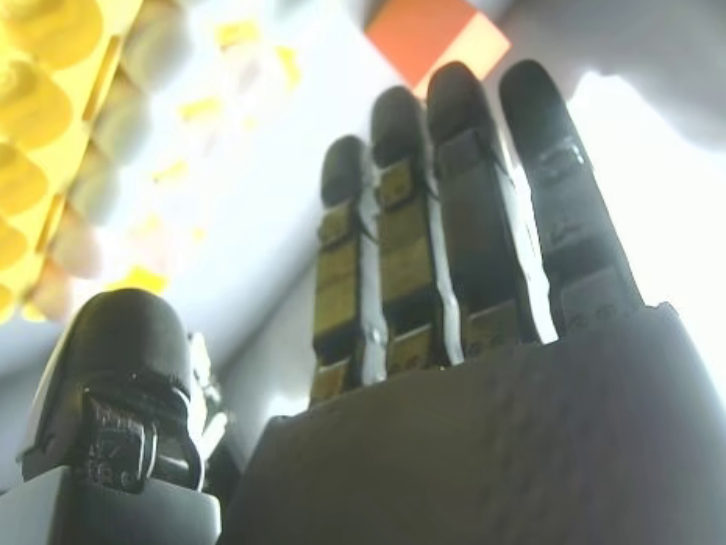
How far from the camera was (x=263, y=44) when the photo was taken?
10.41 inches

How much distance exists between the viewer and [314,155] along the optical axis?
493mm

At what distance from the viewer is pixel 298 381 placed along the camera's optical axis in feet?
2.277

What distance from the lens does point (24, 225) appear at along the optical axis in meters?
0.241

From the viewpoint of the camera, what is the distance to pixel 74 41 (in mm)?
184

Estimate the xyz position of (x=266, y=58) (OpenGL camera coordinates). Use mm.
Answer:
(-50, 111, -269)

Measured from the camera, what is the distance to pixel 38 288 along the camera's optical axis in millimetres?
293

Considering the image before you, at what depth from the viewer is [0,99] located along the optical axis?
196 mm

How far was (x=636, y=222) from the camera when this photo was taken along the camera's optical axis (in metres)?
0.519

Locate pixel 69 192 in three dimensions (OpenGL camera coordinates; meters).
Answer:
(-0.145, 0.039, -0.260)

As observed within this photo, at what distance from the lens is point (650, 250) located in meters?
0.510
